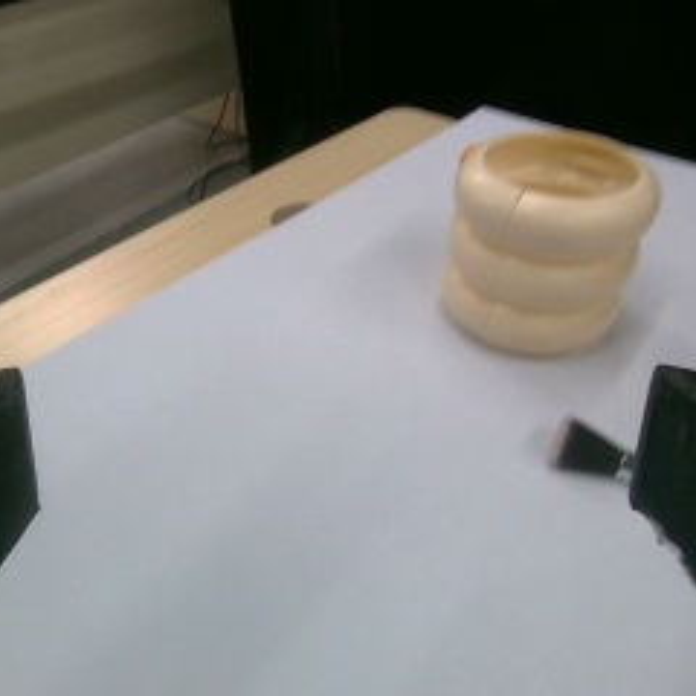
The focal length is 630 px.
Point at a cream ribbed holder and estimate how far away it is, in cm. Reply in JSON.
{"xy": [549, 282], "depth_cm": 32.1}
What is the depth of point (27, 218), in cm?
167.7
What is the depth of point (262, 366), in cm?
36.9
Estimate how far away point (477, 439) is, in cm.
31.9
